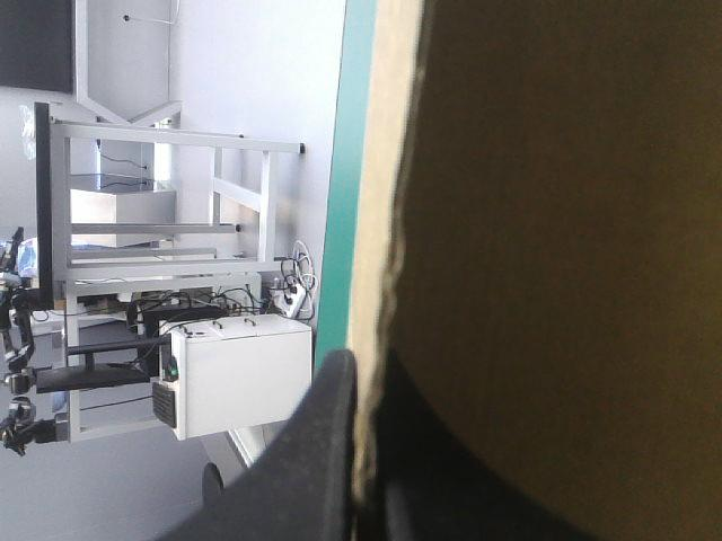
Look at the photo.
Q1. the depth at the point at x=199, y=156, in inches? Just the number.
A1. 135.4

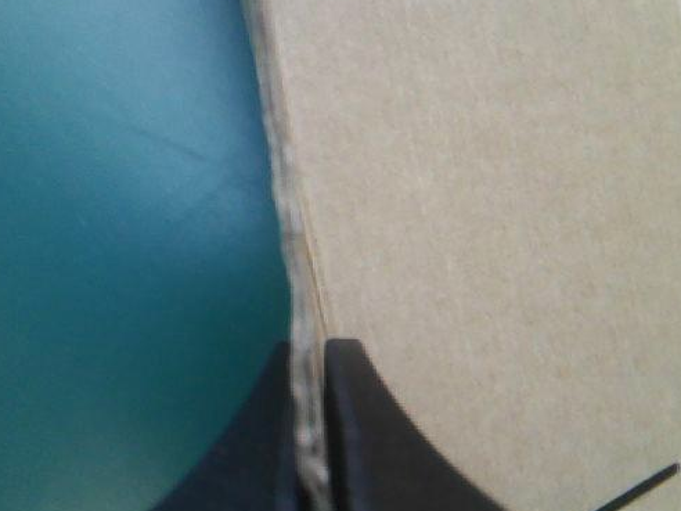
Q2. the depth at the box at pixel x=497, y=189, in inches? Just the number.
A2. 9.7

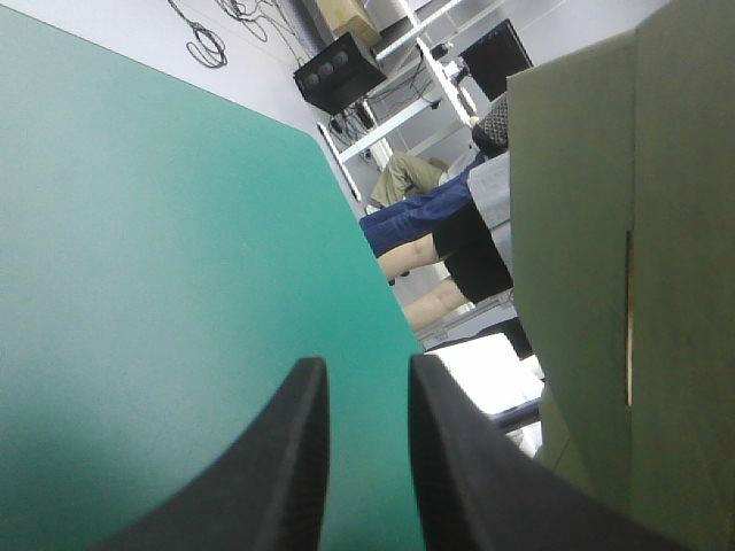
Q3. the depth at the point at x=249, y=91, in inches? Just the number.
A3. 121.1

